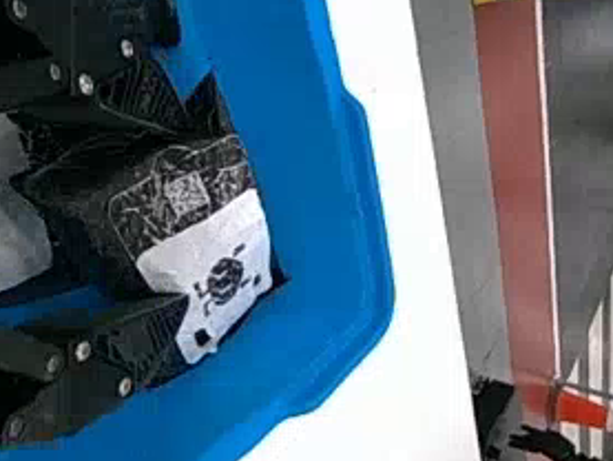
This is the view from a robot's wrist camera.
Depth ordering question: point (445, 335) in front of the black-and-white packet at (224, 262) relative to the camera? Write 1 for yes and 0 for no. 0
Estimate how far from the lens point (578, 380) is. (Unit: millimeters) 4128 mm
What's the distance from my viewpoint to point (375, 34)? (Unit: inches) 13 in
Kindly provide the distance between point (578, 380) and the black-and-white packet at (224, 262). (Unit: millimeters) 4818 mm
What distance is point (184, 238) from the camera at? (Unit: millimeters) 200 mm
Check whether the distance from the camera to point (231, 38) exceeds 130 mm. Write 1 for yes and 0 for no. 1
